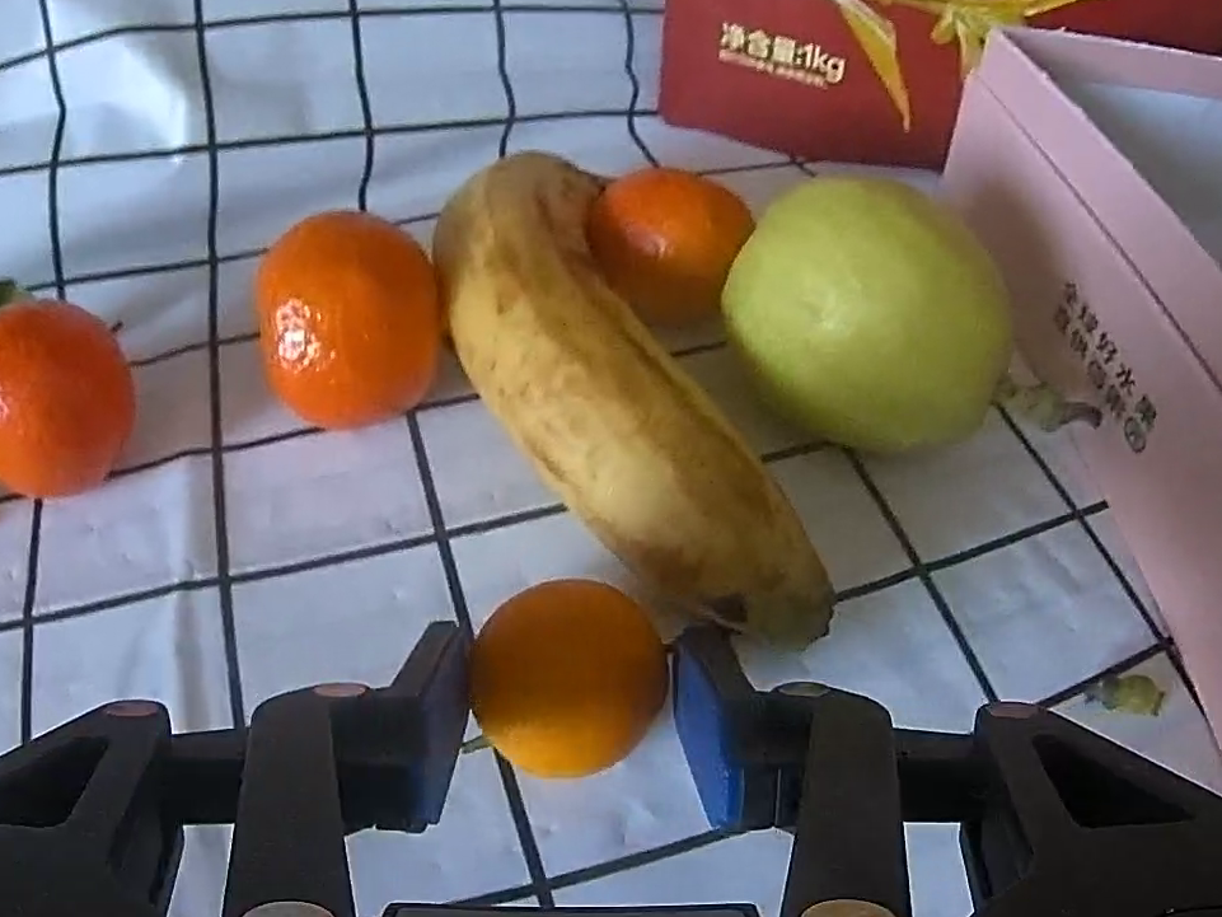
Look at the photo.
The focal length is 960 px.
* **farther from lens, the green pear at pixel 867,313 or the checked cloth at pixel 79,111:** the checked cloth
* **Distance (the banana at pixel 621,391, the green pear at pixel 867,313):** 5.2 centimeters
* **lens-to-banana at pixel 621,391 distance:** 17.9 centimeters
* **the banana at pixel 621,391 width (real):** 3.5 centimeters
